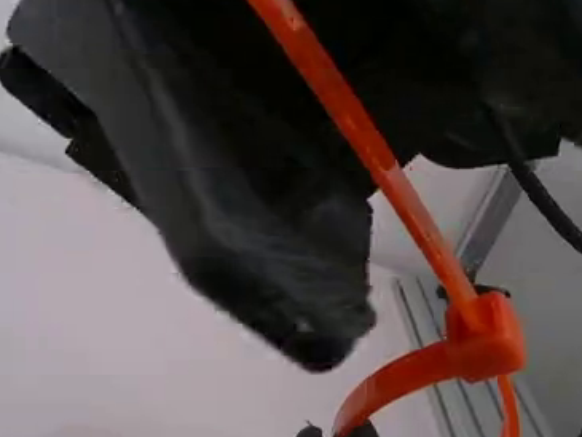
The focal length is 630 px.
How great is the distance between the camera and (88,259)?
732 mm

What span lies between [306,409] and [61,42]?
0.579m

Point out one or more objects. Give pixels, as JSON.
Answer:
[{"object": "red-orange plastic cable tie", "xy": [327, 94]}]

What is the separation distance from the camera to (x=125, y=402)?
1.811ft

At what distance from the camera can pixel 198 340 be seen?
2.177 ft

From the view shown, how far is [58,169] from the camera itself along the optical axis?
906 millimetres

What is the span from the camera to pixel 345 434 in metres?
0.085

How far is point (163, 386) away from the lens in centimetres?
58.4

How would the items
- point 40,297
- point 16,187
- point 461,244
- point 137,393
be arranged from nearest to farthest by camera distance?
point 137,393, point 40,297, point 16,187, point 461,244

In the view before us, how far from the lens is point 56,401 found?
0.528 meters

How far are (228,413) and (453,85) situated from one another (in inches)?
20.20

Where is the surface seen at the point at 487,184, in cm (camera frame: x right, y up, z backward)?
(29.0, 5.0, -90.6)

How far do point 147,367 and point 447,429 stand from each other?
322 millimetres

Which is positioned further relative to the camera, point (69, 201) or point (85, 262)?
point (69, 201)

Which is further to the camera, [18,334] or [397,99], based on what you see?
[18,334]

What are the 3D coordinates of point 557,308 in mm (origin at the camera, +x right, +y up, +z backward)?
(428, -145, -971)

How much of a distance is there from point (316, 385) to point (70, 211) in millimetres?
390

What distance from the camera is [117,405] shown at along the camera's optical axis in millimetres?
545
